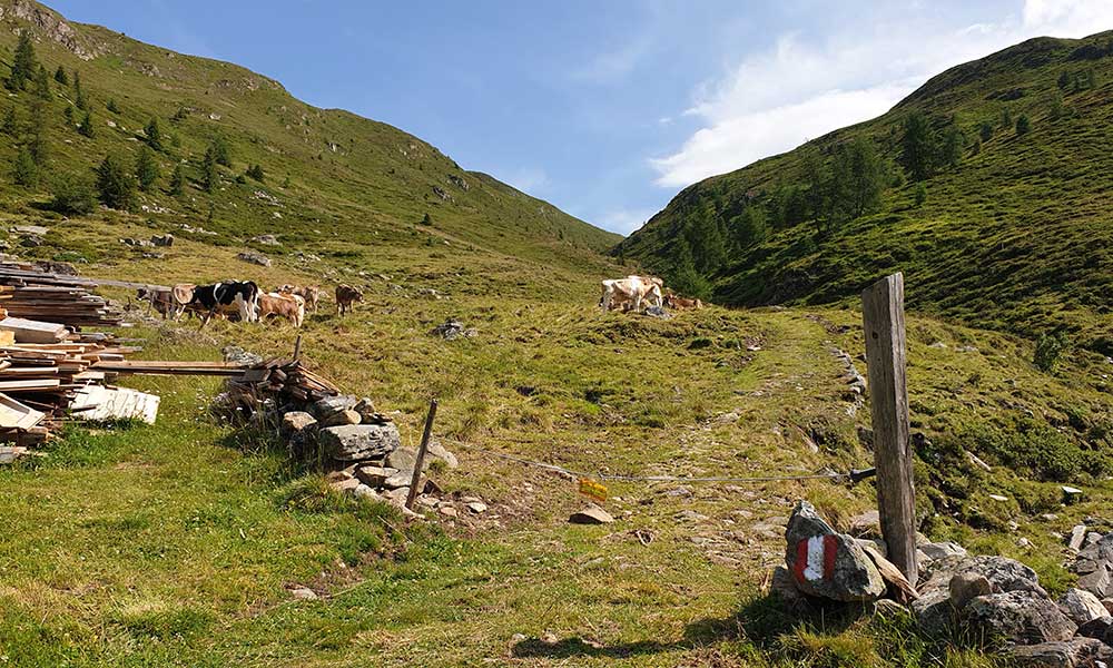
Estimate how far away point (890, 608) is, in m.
4.777
